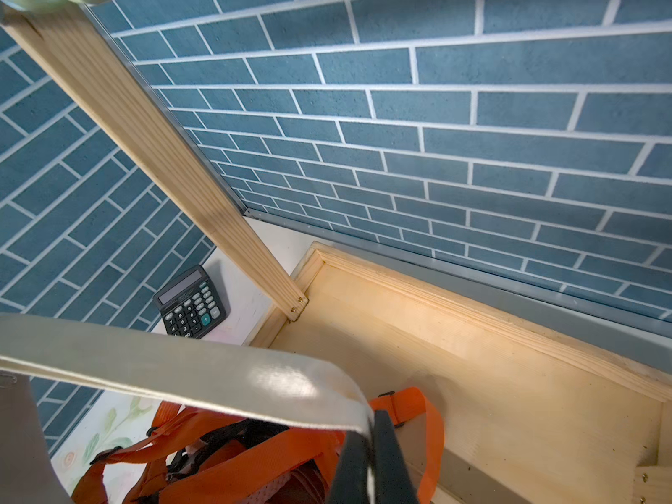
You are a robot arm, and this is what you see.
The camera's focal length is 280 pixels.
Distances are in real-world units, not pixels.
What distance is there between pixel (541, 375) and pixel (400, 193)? 31.4 cm
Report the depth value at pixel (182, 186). 32.1 cm
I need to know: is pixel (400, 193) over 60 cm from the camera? no
